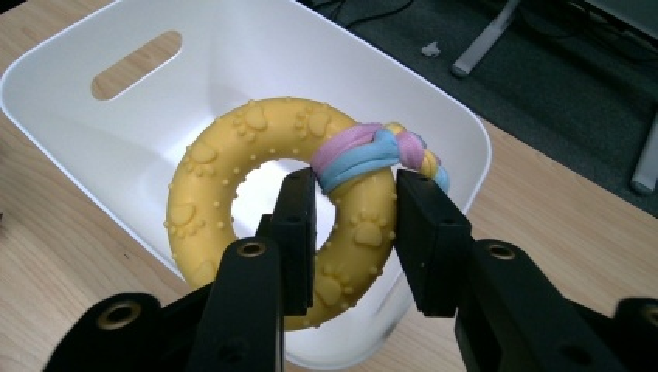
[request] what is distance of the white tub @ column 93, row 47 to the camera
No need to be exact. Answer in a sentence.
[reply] It's roughly 225 millimeters from the lens.
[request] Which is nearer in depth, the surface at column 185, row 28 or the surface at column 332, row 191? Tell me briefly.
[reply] The surface at column 332, row 191, it seems.
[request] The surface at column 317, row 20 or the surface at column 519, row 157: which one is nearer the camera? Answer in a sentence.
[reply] The surface at column 317, row 20 is the nearer one.
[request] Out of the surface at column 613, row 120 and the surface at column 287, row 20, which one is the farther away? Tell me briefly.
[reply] the surface at column 613, row 120
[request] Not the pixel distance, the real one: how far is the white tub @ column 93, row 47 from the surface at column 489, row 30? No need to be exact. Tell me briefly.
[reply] Somewhere around 1478 millimeters.
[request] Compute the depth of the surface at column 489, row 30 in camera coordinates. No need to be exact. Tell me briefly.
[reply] Roughly 1345 millimeters from the viewpoint.
